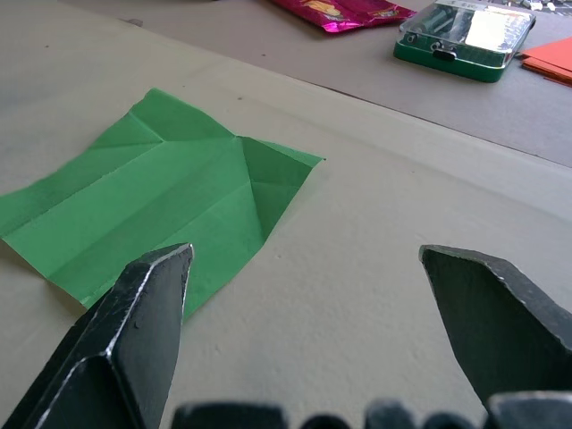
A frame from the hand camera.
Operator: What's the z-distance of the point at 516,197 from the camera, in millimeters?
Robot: Its depth is about 189 mm.
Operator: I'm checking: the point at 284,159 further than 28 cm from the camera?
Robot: No
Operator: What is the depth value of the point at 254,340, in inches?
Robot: Maybe 5.2 in.
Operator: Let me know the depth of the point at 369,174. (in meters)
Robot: It's 0.198 m away.
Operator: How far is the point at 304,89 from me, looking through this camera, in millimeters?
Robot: Close to 262 mm.
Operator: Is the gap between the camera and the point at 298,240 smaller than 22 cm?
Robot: Yes
